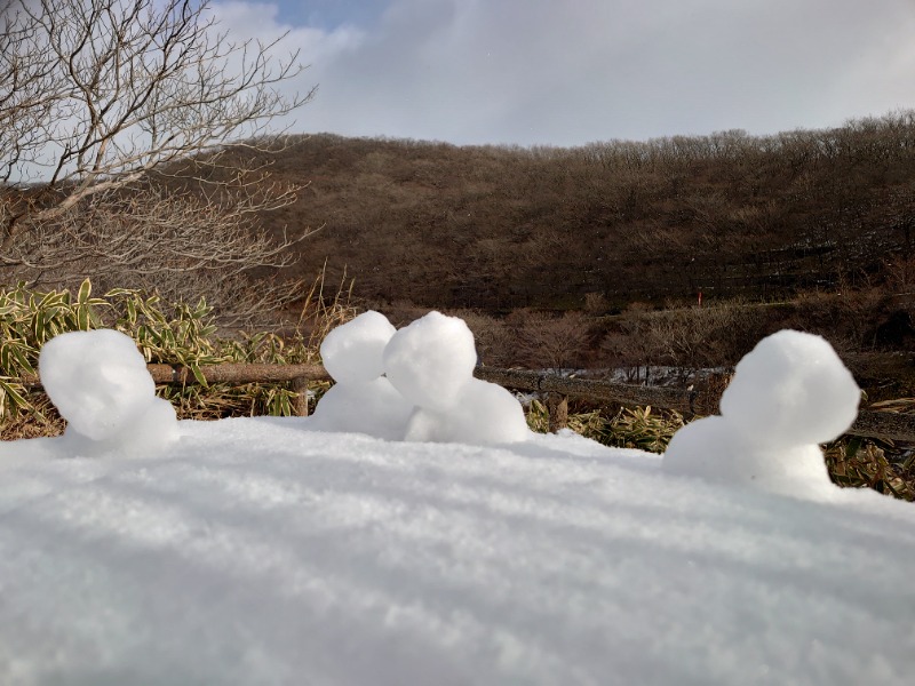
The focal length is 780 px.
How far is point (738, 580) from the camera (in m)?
0.366
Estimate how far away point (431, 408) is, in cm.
68.1
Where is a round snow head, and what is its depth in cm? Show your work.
Position in the image: (792, 391)
Edges: (722, 396), (858, 389)
Span in the image = √((858 − 722)² + (396 − 389)²) = 136 px
True span ≈ 8.5 cm
Depth = focal length × true span ÷ span in the image = 780 × 8.5 ÷ 136 = 48.8 cm
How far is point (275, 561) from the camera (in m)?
0.391
